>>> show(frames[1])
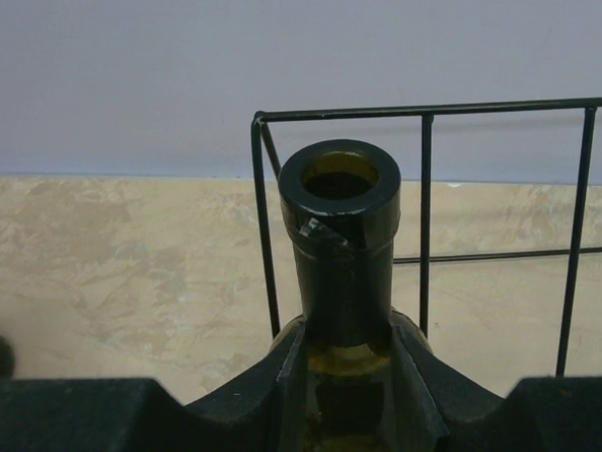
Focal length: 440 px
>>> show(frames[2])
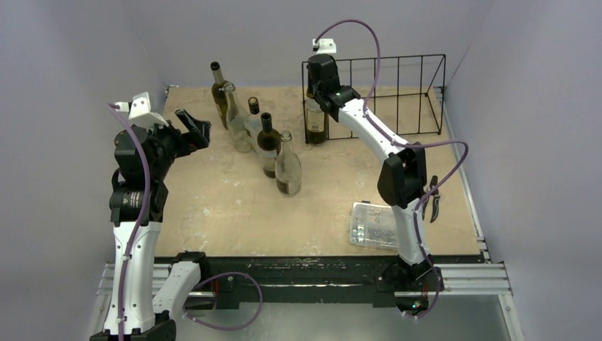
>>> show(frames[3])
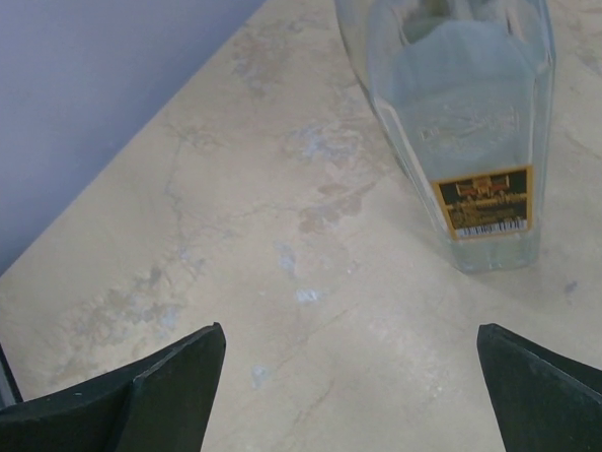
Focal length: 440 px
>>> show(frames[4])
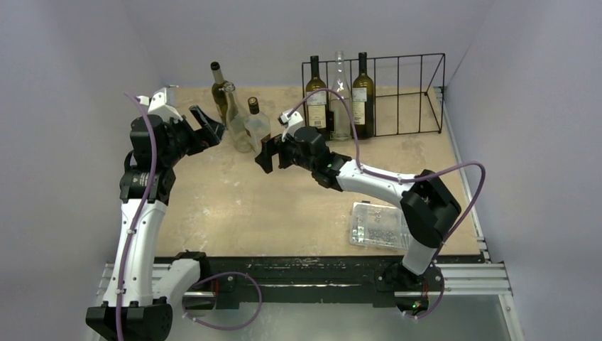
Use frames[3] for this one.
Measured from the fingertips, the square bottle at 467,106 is 9 cm away.
